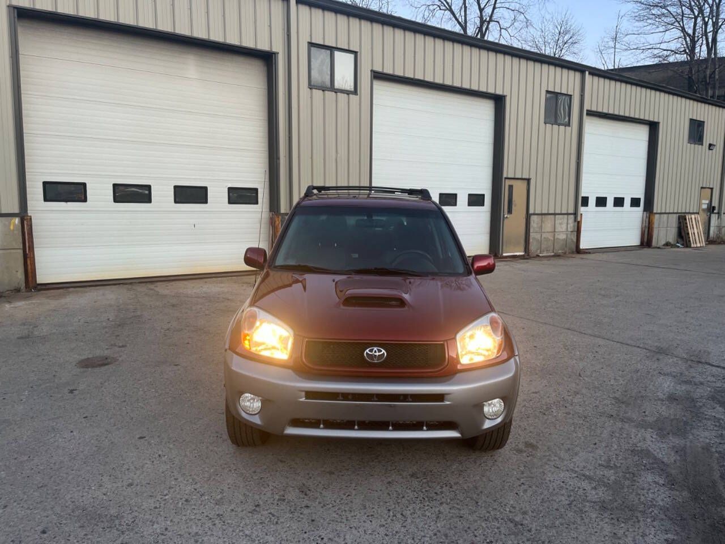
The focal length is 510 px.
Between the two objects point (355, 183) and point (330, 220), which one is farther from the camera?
point (355, 183)

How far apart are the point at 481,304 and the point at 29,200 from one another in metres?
8.46

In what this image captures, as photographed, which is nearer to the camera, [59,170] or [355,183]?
[59,170]

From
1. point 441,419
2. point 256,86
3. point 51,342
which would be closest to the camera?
point 441,419

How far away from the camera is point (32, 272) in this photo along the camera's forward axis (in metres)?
8.62

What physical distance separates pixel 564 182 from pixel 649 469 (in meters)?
13.9

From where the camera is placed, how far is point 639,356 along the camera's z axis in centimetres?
542

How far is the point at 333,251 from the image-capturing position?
3.95m

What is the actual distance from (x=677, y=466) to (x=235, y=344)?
111 inches

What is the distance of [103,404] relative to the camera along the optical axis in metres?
3.97

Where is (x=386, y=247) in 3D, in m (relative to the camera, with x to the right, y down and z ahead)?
(0.19, -0.19, 4.01)

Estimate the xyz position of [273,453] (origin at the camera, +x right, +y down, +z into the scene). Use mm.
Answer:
(-562, 1151, 3258)

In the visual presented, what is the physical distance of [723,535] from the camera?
8.27 ft

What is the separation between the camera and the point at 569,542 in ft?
8.07

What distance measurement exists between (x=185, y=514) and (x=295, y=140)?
9071mm

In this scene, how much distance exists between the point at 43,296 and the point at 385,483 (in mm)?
7462

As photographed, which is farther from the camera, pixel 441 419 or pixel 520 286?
pixel 520 286

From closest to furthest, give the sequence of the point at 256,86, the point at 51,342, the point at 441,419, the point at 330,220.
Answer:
1. the point at 441,419
2. the point at 330,220
3. the point at 51,342
4. the point at 256,86

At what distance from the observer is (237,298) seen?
8.30m

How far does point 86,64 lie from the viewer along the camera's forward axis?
9.02 meters

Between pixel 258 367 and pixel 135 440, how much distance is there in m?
1.23

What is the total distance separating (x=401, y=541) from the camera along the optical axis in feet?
8.00

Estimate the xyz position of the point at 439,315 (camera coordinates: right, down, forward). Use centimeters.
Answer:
(45, 26, 303)
